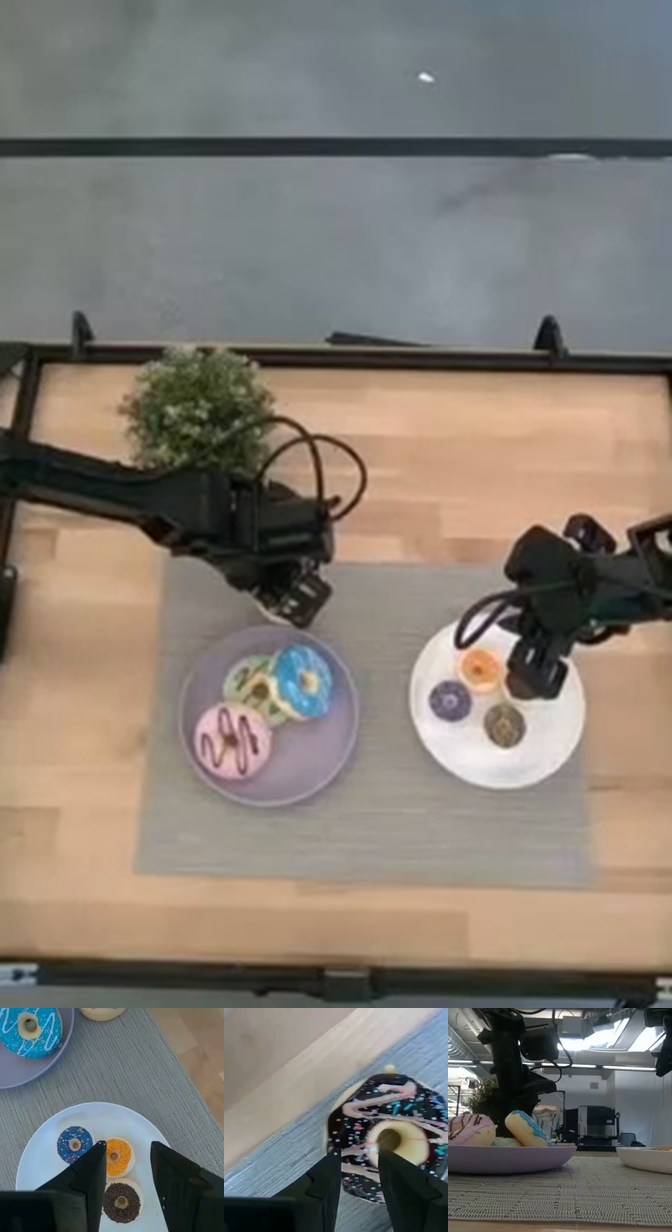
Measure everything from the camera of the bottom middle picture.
In the wrist view, the vertical jog that puts the tool tip in line with the dark brown donut at x=396, y=1107 is 2.4 centimeters up.
The remaining forward travel before the fingers are even with the dark brown donut at x=396, y=1107 is 1.4 centimeters.
Relative to the gripper, the dark brown donut at x=396, y=1107 is on the right.
